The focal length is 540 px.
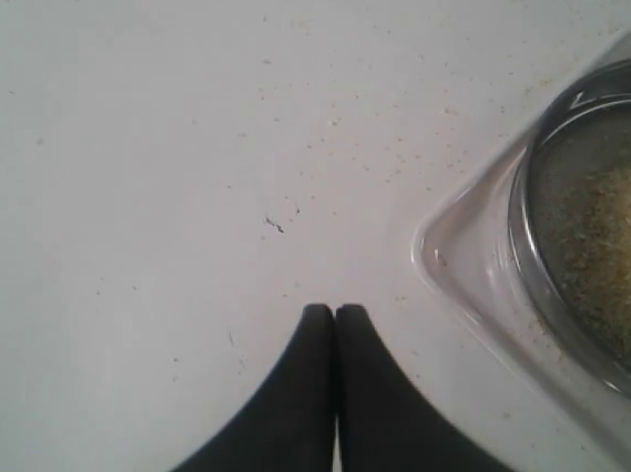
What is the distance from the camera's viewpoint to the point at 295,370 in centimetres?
8.9

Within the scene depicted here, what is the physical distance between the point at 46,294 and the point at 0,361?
1.60 inches

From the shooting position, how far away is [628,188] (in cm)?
33.4

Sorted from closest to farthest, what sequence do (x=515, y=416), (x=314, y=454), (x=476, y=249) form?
1. (x=314, y=454)
2. (x=515, y=416)
3. (x=476, y=249)

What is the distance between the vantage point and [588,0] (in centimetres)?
39.6

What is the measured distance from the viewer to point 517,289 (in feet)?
1.06

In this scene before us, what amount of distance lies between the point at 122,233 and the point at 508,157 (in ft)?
0.81

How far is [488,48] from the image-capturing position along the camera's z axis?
381 mm

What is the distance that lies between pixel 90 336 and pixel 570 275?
10.78 inches

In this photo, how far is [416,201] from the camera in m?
0.34

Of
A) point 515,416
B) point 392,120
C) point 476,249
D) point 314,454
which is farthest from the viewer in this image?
point 392,120

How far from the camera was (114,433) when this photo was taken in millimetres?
296

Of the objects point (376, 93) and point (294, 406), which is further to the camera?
point (376, 93)

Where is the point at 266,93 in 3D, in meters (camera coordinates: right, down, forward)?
(-0.033, -0.097, 0.367)

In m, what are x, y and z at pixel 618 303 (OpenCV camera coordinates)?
(0.169, 0.037, 0.308)

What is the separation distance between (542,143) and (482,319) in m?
0.12

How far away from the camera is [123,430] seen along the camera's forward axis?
0.974 feet

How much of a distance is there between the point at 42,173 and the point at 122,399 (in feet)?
0.49

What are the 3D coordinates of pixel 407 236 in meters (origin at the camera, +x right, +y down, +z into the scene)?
(0.057, 0.000, 0.335)

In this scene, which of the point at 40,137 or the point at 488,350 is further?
the point at 40,137

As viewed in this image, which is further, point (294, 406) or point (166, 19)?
point (166, 19)

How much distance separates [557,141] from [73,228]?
0.31 m

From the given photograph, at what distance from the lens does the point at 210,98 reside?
1.197 ft
